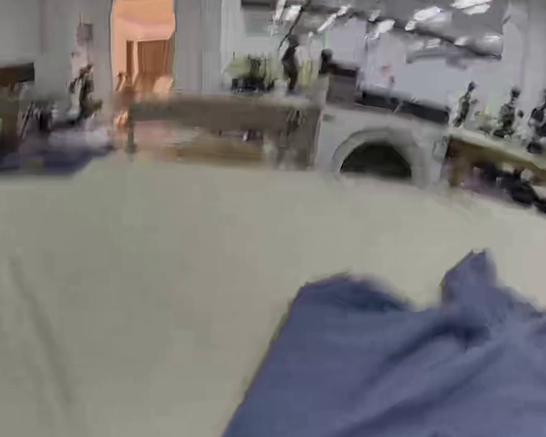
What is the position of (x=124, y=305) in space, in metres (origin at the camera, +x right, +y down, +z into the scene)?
(-0.167, 0.096, 0.357)

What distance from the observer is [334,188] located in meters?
0.92

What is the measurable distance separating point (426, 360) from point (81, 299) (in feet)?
1.30

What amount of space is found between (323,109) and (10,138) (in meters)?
3.19

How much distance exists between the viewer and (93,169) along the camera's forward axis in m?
0.88

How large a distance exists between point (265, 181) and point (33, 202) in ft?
1.81

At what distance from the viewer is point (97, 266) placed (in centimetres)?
42.2

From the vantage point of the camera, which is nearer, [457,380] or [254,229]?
[457,380]

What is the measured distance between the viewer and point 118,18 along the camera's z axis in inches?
209.70

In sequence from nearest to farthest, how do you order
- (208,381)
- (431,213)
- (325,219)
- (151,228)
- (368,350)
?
(208,381) < (368,350) < (151,228) < (325,219) < (431,213)

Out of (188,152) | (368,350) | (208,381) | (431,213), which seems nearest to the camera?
(208,381)

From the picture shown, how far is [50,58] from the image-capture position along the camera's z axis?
465.7 centimetres

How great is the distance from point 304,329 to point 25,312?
0.32m

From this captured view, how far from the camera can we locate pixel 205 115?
1.47m

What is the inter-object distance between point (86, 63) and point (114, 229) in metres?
6.16

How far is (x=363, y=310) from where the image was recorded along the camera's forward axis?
1.304 ft

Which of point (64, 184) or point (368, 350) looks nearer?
point (368, 350)

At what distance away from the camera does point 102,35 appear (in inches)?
207.81

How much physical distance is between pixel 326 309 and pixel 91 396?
26.7 centimetres

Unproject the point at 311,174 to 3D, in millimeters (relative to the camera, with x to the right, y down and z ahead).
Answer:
(116, -132, 1040)

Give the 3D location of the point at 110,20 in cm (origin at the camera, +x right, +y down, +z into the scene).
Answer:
(-263.2, -373.8, 525.8)

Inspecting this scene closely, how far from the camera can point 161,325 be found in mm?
339

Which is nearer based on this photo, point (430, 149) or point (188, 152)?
point (430, 149)
